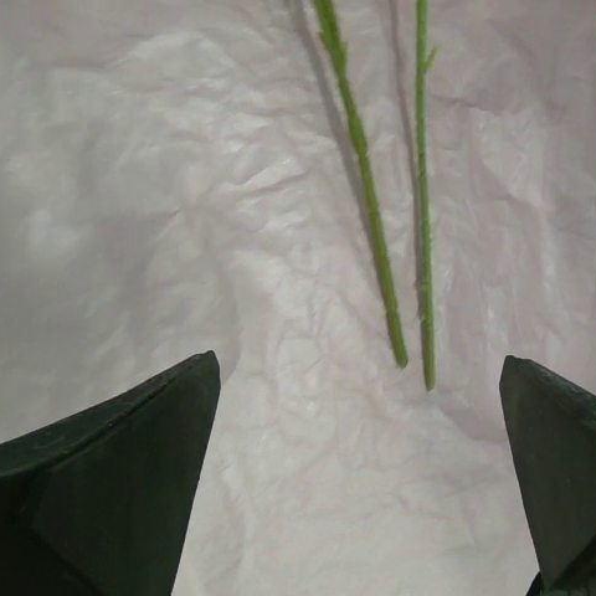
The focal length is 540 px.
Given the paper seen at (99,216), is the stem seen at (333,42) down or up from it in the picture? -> up
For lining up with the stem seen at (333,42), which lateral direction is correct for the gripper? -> left
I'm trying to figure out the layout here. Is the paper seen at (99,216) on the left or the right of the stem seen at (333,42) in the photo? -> left
